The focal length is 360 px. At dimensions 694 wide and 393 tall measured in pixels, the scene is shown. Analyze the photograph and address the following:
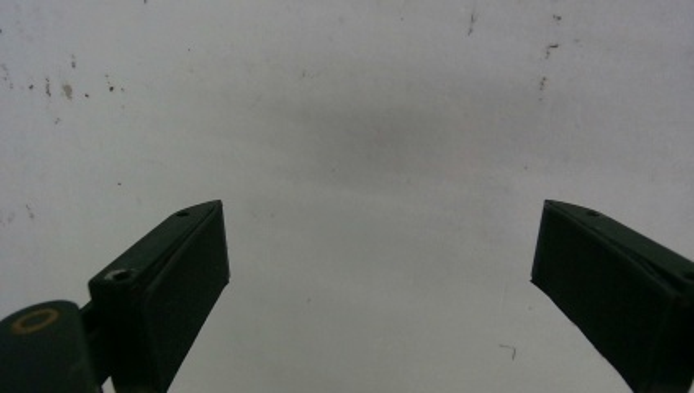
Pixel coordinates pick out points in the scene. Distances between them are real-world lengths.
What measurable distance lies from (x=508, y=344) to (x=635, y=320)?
92 mm

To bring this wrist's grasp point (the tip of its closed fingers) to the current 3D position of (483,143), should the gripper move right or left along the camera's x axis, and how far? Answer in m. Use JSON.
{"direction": "right", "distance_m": 0.041}

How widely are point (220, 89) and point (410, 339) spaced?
0.132 meters

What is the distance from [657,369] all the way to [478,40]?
103 mm

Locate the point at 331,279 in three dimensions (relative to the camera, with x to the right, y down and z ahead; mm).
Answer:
(-6, 36, 154)

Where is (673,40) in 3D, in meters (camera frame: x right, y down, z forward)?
(0.102, -0.049, 0.111)

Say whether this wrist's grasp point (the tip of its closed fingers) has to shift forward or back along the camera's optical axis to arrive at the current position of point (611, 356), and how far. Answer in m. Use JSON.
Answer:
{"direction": "back", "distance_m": 0.042}

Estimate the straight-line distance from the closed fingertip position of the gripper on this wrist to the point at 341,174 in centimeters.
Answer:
3.5

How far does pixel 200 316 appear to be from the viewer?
81 mm

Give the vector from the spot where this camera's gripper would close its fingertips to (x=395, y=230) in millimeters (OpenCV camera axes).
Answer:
(11, 7, 31)

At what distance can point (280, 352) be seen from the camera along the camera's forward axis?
0.168m

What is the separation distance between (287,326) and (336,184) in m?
0.072

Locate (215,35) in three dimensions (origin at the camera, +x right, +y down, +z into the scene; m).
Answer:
(-0.051, -0.063, 0.138)

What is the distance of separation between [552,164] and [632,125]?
0.027 metres

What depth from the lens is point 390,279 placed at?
148mm

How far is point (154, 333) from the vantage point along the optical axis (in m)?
0.062

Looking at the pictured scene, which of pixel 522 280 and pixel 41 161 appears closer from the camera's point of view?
pixel 522 280

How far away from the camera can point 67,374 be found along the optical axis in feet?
0.155

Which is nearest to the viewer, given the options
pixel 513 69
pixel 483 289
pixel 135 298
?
pixel 135 298

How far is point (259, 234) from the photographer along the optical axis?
155 mm

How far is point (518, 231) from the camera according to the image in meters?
0.134

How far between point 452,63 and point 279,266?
108 millimetres

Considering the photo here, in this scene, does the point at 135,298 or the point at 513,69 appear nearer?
the point at 135,298

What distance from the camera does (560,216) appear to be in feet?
0.275

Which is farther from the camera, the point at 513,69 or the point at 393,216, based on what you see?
the point at 393,216

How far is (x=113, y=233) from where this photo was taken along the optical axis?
6.71 inches

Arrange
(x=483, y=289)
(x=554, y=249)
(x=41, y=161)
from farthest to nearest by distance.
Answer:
(x=41, y=161) > (x=483, y=289) > (x=554, y=249)
